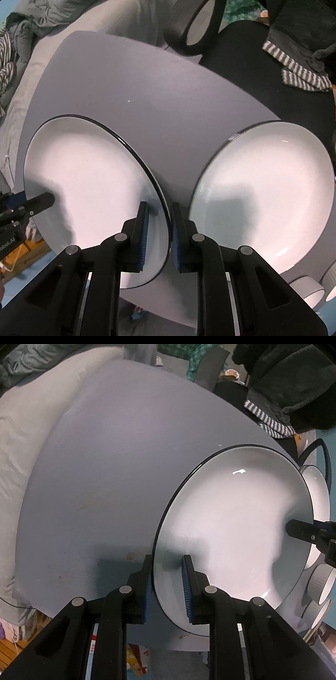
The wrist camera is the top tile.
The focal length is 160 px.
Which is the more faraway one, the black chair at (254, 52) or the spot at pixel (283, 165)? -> black chair at (254, 52)
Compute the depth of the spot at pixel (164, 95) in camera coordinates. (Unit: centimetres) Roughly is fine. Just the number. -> 16
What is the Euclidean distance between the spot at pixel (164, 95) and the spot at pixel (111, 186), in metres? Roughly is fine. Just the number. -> 0.11
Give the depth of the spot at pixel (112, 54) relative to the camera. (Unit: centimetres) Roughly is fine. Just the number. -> 16
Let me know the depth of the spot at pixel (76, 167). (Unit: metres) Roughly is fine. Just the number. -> 0.13
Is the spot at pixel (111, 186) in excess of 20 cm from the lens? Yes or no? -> no
